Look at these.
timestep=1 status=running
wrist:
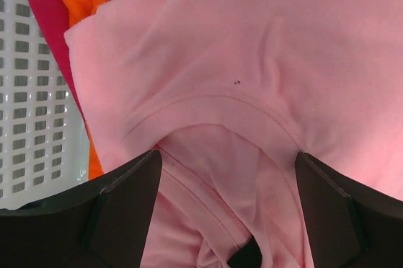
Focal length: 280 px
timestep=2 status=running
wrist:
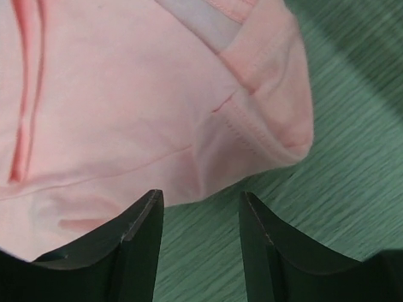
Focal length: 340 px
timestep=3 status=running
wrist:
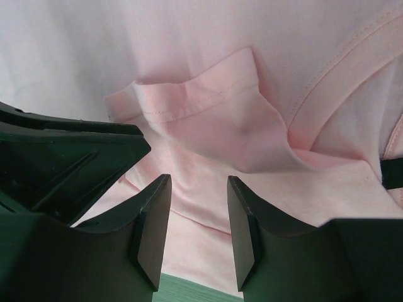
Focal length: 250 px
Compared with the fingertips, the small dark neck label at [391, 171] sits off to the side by 9.7 cm to the right.
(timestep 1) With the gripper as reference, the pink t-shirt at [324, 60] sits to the right.
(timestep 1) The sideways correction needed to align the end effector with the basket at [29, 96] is 12.6 cm to the left.
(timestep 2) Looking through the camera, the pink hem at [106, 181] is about 19.2 cm away.
